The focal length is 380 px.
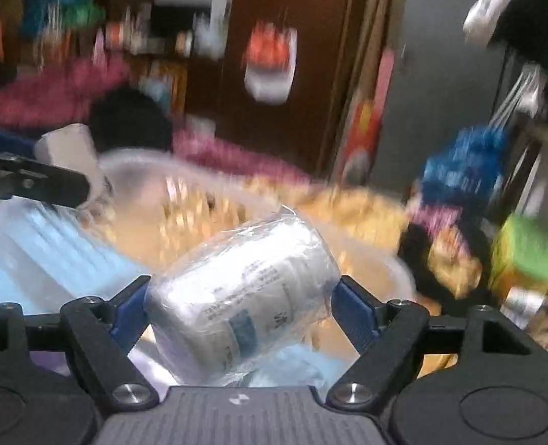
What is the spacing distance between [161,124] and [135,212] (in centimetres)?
110.1

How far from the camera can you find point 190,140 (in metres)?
1.30

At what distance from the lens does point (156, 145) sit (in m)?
1.29

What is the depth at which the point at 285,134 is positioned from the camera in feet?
7.95

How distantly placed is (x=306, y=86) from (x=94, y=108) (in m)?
1.44

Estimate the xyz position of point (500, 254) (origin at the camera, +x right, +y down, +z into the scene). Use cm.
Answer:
(66.5, 10.4, 96.3)

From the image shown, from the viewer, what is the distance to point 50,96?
114.0 cm

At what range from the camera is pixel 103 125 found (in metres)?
1.16

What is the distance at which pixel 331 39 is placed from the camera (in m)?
2.07

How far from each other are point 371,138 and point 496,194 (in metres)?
1.25

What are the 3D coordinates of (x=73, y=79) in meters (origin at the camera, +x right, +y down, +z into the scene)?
(-0.764, -0.540, 1.224)

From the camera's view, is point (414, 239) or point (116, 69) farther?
point (116, 69)

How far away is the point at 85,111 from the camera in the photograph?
3.697ft

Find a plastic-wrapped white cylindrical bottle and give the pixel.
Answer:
(244, 301)

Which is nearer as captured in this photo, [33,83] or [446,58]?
[33,83]

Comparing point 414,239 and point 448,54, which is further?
point 448,54

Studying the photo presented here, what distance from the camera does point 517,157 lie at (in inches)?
50.85

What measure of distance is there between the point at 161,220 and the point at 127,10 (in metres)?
3.11
